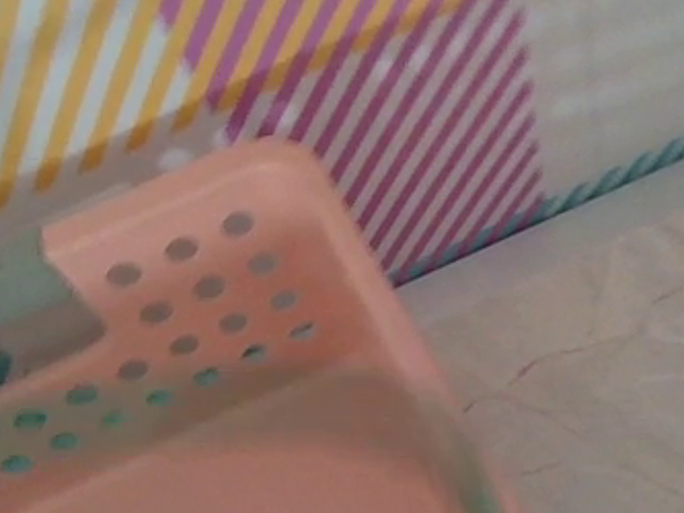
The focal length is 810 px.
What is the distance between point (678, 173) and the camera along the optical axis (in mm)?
279

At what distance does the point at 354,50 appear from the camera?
0.216 m

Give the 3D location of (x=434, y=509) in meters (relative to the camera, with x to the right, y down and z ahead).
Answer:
(0.025, 0.068, 0.210)

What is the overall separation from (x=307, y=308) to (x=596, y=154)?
0.120 m

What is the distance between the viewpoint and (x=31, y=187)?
0.213 m

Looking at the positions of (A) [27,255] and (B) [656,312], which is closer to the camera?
(A) [27,255]

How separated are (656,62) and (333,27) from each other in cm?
11.2

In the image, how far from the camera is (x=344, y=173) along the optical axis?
243 millimetres

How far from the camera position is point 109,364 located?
21.9 cm

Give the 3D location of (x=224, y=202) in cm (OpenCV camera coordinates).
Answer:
(-2.7, -1.2, 19.4)

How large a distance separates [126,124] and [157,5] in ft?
0.106

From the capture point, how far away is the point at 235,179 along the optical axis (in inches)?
7.54

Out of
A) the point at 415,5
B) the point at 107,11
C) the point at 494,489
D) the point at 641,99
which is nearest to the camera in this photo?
the point at 494,489

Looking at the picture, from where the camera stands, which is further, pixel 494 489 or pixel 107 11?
pixel 107 11

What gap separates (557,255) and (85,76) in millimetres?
153

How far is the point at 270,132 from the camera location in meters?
0.225

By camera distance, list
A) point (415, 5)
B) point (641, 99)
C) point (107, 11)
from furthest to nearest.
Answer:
point (641, 99)
point (415, 5)
point (107, 11)

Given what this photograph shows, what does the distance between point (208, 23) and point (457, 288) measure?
121 millimetres

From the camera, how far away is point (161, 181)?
0.645ft

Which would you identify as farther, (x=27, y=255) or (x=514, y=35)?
(x=514, y=35)

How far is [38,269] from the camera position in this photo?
195 millimetres

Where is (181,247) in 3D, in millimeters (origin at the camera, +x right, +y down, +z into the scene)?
(-38, -2, 199)

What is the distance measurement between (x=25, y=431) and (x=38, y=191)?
0.065 m
